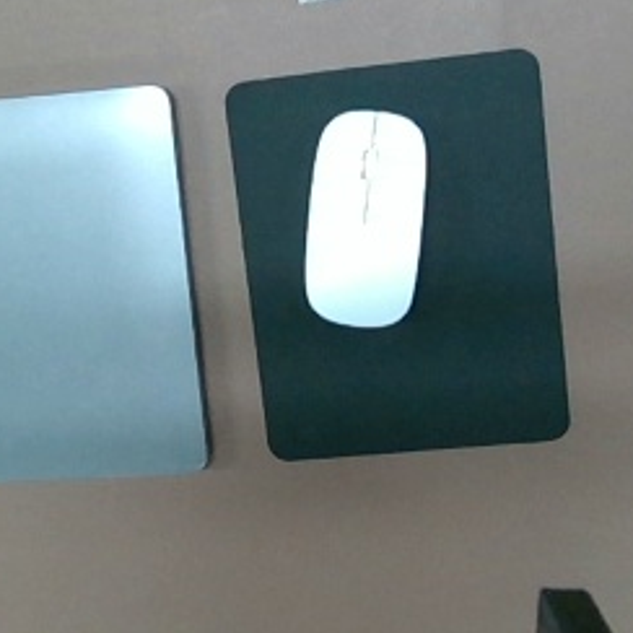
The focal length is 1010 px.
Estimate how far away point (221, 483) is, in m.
0.559
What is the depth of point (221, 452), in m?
0.556
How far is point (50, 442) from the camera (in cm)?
55.6
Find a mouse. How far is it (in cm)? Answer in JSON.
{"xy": [364, 226], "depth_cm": 51.0}
